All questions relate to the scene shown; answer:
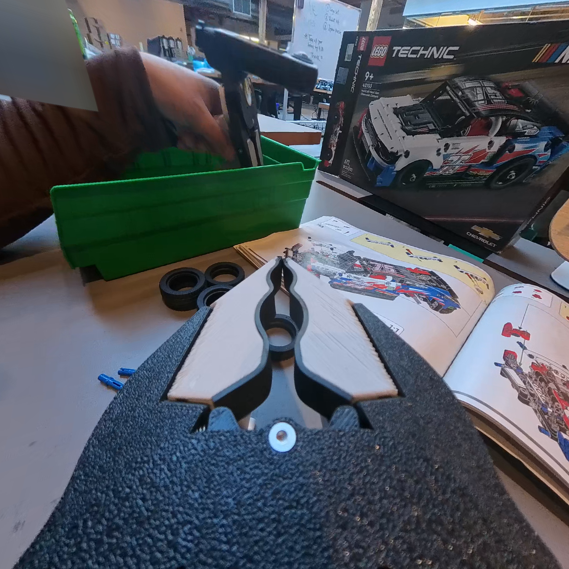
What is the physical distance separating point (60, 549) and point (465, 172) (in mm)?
535

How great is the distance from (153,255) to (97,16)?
276.50 inches

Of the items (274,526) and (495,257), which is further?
(495,257)

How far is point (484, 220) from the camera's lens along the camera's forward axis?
0.39m

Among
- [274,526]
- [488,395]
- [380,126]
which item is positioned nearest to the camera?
[274,526]

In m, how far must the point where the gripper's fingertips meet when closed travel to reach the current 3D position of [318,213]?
0.31

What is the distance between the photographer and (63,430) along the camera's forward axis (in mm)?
150

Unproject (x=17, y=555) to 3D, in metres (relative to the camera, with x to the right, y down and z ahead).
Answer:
(-0.125, 0.127, 0.112)

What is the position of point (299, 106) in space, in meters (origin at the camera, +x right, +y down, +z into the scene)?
(0.269, -3.189, 4.285)

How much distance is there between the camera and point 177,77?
0.837 feet

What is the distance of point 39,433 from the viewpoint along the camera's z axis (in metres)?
0.15

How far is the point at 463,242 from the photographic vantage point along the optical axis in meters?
0.41

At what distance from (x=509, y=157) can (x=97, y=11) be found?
7132mm

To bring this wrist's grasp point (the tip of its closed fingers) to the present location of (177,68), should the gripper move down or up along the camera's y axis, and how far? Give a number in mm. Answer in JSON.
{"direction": "up", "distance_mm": 220}

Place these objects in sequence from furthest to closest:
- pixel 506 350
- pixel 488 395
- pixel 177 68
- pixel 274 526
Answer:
pixel 177 68 > pixel 506 350 > pixel 488 395 > pixel 274 526

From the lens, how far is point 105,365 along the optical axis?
18.4cm

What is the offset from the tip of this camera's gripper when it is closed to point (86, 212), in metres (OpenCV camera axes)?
(-0.164, -0.046, 0.045)

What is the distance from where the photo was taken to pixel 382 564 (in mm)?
37

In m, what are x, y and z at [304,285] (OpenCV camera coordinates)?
(0.009, 0.001, 0.109)

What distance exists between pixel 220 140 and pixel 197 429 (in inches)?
12.48

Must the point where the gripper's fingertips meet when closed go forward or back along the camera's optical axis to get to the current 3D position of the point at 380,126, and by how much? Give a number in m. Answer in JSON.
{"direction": "forward", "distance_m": 0.332}

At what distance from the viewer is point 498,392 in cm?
16.0

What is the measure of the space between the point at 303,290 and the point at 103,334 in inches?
7.68

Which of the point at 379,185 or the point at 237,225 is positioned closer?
the point at 237,225

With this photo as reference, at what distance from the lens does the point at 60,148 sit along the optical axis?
235 millimetres

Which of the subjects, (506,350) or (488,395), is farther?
(506,350)

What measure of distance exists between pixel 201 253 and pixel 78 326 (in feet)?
0.46
